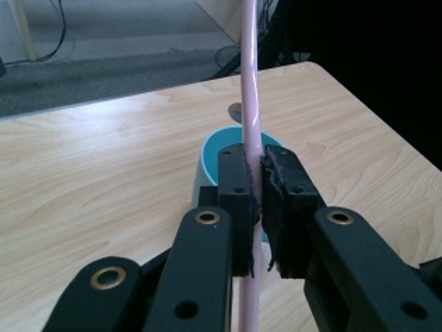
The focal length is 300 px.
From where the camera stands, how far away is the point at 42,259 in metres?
0.262

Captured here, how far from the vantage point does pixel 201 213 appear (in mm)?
75

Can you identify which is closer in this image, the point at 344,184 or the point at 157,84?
the point at 344,184

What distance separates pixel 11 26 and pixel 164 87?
0.796m

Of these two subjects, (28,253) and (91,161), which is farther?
(91,161)

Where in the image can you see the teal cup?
(211,162)

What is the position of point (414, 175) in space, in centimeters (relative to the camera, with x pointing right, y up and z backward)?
(30.6, -1.5, -47.3)

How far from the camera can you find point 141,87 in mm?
1422

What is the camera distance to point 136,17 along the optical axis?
5.922ft

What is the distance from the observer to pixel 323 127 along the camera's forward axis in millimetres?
491

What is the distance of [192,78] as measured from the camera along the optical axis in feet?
5.134

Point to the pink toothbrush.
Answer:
(249, 83)

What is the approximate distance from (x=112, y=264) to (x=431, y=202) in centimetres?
50.9

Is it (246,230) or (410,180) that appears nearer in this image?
(246,230)

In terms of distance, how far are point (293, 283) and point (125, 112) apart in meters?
0.291

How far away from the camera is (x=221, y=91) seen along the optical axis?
0.483 m

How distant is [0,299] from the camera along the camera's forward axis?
0.776 ft

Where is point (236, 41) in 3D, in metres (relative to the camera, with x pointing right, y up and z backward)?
(0.104, 0.800, -1.940)

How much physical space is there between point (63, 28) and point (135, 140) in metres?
1.496
